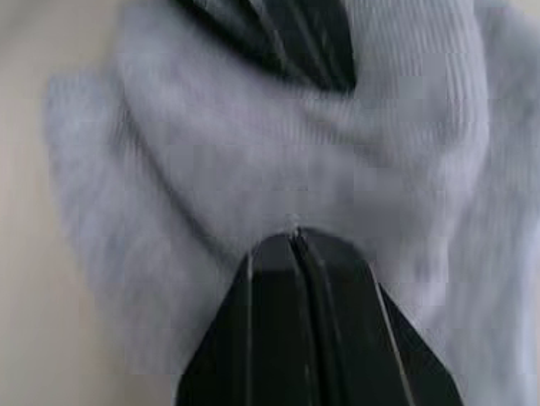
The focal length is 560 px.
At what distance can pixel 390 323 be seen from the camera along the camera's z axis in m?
0.068

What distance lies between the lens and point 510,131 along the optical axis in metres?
0.101

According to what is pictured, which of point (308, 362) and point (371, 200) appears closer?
point (308, 362)

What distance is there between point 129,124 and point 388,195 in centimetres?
5.6

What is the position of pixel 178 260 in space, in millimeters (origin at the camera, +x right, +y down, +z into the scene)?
(-17, 10, 101)

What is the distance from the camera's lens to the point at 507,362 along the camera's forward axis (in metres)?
0.087

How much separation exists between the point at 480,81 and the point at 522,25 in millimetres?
24

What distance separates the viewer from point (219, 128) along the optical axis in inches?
4.36

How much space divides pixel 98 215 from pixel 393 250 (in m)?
0.055

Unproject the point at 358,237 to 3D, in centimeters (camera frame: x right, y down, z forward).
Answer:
(1.5, 0.6, 9.6)

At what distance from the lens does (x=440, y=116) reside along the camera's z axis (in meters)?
0.098

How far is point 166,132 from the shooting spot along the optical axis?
11.0 cm

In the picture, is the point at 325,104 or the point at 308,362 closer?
the point at 308,362

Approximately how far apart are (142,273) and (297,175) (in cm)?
3.4

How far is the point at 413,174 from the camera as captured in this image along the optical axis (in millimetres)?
96

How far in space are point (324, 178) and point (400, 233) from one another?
1.9cm

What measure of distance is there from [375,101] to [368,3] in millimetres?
25

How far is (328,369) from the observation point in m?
0.061

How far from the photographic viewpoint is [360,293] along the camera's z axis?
0.230 ft

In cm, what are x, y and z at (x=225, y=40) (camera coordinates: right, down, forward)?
(-0.9, -3.4, 11.9)
